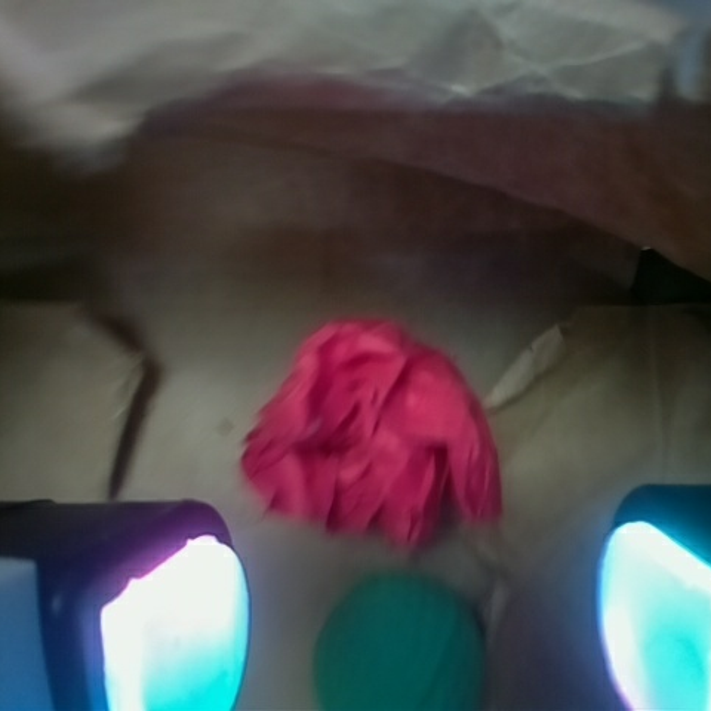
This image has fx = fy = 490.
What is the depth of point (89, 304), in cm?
13.7
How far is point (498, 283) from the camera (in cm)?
13.6
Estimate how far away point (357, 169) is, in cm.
11.8
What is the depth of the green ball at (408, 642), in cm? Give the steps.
Real size ≈ 3.8 cm
Edge pixels: (317, 642), (482, 642)
Size in pixels = 482 − 317 = 165 px
Distance = focal length × real size ÷ size in pixels = 490 × 3.8 ÷ 165 = 11.3 cm
